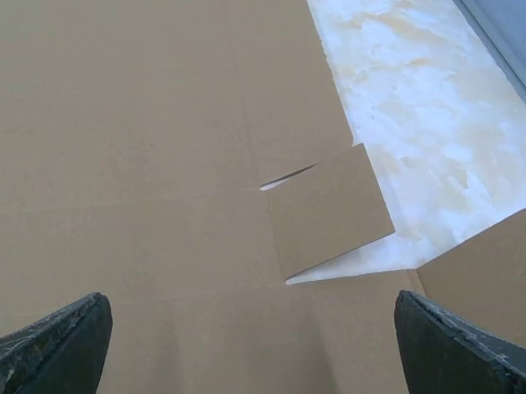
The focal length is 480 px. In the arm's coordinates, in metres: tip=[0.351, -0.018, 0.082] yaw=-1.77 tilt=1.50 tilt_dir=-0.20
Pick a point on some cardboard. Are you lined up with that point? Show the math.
Cardboard: pixel (76, 158)
Going straight down, the gripper lands at: (248, 378)
Error right in the picture: about -0.099 m
Error up in the picture: about 0.122 m
Picture right, in the arm's axes = (cos(yaw), sin(yaw)) = (cos(-1.77), sin(-1.77)) = (-0.198, -0.980)
Picture up, in the arm's axes = (-sin(yaw), cos(yaw)) = (0.980, -0.198)
Move = error right * picture right + error up * picture up = -0.099 * (-0.198, -0.980) + 0.122 * (0.980, -0.198) = (0.139, 0.073) m
Goal = tip + move = (0.351, -0.018) + (0.139, 0.073) = (0.490, 0.055) m
Length of the move = sqrt(0.139^2 + 0.073^2) = 0.157 m
Lined up (within 0.02 m)? 0.157 >= 0.02, so no
